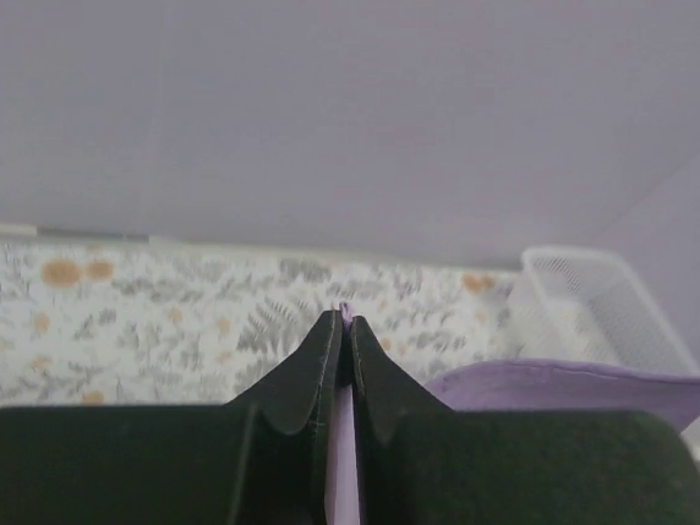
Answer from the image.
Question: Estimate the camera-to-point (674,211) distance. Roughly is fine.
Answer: The depth is 813 mm.

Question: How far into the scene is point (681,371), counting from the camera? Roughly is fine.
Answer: Point (681,371) sits about 763 mm away.

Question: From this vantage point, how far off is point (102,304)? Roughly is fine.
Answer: 545 mm or so.

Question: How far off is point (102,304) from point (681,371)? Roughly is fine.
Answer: 855 mm

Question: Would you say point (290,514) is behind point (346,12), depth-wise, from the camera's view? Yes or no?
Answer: No

